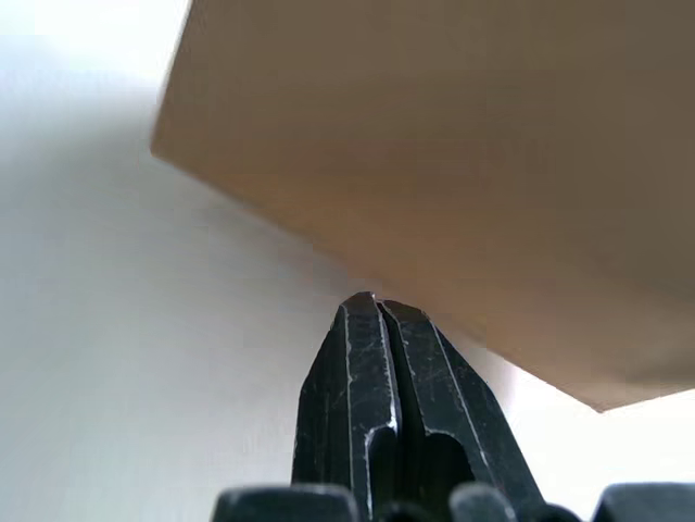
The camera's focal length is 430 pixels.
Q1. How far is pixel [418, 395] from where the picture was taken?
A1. 6.2 centimeters

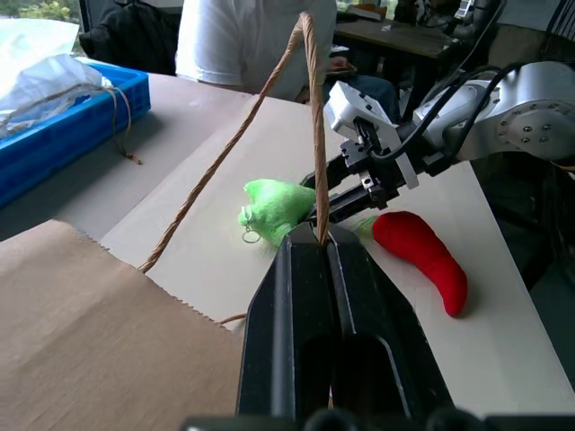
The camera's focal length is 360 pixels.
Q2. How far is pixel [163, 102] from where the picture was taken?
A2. 57.6 centimeters

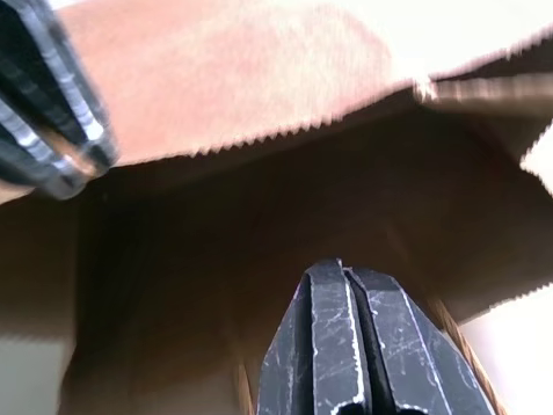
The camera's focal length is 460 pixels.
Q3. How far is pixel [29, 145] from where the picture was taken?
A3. 8.3 centimeters

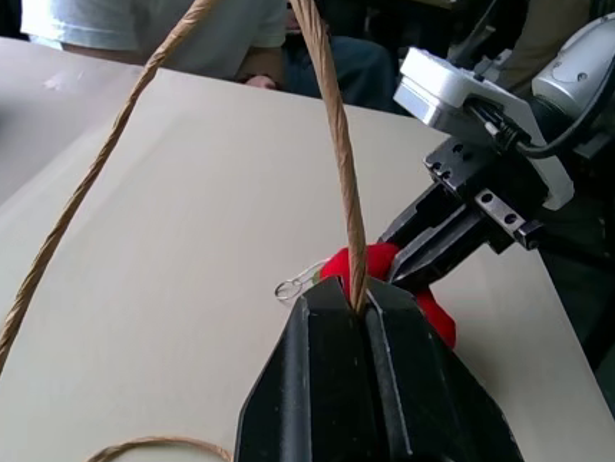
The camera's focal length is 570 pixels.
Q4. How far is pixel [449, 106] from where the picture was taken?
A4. 24.8 centimeters

